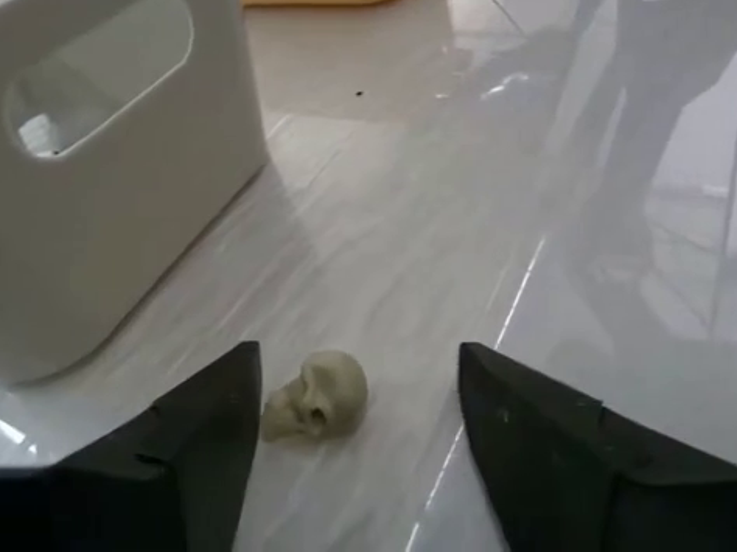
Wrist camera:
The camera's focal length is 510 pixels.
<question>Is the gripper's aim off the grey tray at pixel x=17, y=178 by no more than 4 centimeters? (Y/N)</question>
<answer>N.</answer>
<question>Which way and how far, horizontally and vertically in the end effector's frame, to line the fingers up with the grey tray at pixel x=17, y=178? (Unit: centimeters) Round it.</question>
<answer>Aligning the claw with the grey tray at pixel x=17, y=178 in the end effector's frame takes 7 centimeters left and 4 centimeters up.</answer>
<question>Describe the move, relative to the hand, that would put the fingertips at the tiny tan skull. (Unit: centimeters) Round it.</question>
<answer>1 centimeter to the left, 0 centimeters down and 1 centimeter back to reach the tiny tan skull.</answer>
